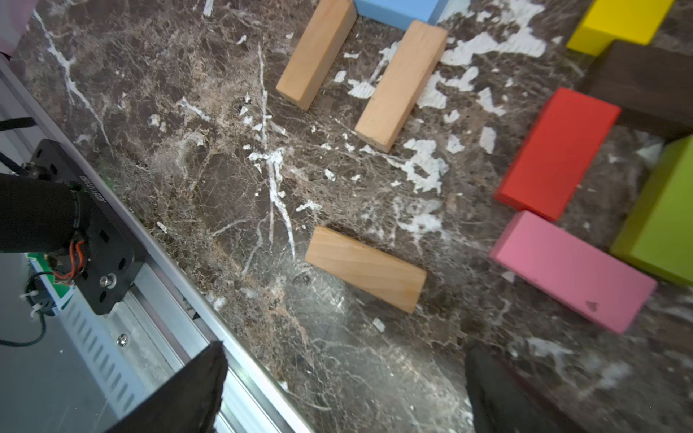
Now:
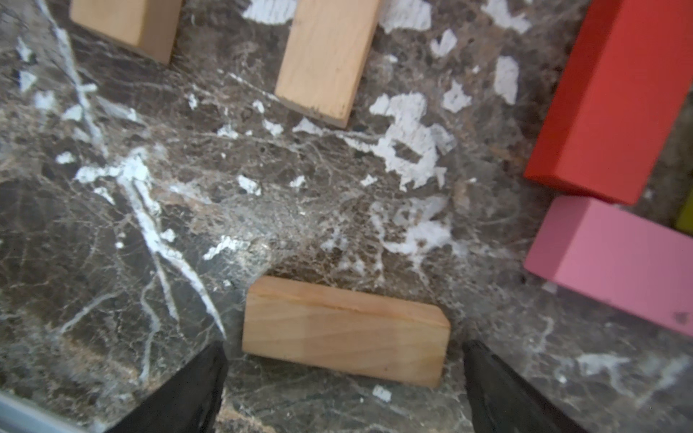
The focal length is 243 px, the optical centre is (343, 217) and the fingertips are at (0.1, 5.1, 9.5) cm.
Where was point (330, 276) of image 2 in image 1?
[362, 236]
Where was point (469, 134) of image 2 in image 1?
[460, 167]
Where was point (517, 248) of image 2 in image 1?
[486, 243]
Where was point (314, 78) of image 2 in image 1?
[375, 124]
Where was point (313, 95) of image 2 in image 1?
[373, 132]
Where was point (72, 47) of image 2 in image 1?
[267, 98]
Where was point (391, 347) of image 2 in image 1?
[388, 278]
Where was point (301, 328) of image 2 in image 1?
[339, 253]
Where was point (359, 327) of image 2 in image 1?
[372, 261]
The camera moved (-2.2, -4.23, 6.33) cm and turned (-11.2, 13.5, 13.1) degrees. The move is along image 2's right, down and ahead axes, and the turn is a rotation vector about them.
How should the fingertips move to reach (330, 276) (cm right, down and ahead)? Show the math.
In image 1: (362, 236)
Lens distortion: small
Without the rotation = (362, 236) rotated by (11.2, -13.5, -13.1) degrees = (303, 190)
Shift in y = 190 - 276 = -86 px
Pixels from centre = 190 - 217 = -27 px
Depth = (focal length * move down - pixels from centre * move ahead) / shift = (243 * (-4.23) - (-27) * 6.33) / (-86) = (-1027.89 - (-170.91)) / (-86) = -856.98 / (-86) = 10.0 cm
Right of the camera = (x - centre x) * depth / focal length = (330 - 343) * 10.0 / 243 = -0.5 cm
Down from the camera = (y - centre y) * depth / focal length = (276 - 217) * 10.0 / 243 = 2.4 cm
From the fingertips = (right, down, depth) - fingertips = (-0.5, 2.4, 10.0) - (0.1, 5.1, 9.5) = (-0.6, -2.7, 0.5) cm
Between the fingers? no
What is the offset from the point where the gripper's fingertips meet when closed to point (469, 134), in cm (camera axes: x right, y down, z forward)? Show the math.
In image 1: (460, 167)
Lens distortion: small
Without the rotation = (460, 167) rotated by (11.2, -13.5, -13.1) degrees = (382, 102)
Shift in x = 382 - 469 = -87 px
Pixels from centre = 382 - 343 = 39 px
Depth = (focal length * move right - pixels from centre * move ahead) / shift = (243 * (-2.2) - 39 * 6.33) / (-87) = (-534.6 - 246.87) / (-87) = -781.47 / (-87) = 9.0 cm
Right of the camera: about 4.6 cm
Down from the camera: about -2.9 cm
From the fingertips = (right, down, depth) - fingertips = (4.6, -2.9, 9.0) - (0.1, 5.1, 9.5) = (4.5, -8.0, -0.5) cm
Between the fingers? no
